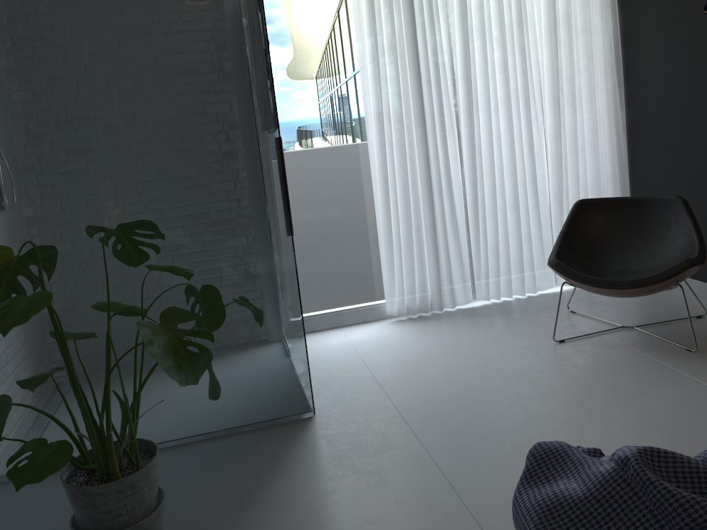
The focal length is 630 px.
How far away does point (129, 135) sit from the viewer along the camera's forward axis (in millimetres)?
2536

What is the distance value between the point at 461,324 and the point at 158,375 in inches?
75.5

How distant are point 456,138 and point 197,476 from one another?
255 centimetres

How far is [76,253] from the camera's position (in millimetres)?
2581

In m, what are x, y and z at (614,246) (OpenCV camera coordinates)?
(1.53, -0.11, 3.69)

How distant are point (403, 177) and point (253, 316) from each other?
1.61m

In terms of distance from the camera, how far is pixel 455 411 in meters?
2.81

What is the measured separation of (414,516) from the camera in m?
2.13

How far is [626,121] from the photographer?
4262 millimetres

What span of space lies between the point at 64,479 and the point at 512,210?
309 centimetres

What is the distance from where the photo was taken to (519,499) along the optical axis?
1.22m

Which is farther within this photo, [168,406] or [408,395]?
[408,395]

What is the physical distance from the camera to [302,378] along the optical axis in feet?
9.50

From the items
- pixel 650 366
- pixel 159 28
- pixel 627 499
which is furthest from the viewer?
pixel 650 366

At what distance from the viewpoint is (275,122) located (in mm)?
2652

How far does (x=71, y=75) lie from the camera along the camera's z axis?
96.3 inches

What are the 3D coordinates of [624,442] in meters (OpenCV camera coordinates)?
(1.01, 0.66, 2.41)

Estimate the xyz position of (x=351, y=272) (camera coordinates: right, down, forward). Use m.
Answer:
(-0.01, 0.05, 4.17)

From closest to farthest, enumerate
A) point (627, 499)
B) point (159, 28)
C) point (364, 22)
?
point (627, 499) < point (159, 28) < point (364, 22)

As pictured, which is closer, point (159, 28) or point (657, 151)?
point (159, 28)

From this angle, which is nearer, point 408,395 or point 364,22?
point 408,395

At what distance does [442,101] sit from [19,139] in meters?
2.44

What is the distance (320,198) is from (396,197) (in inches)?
19.3
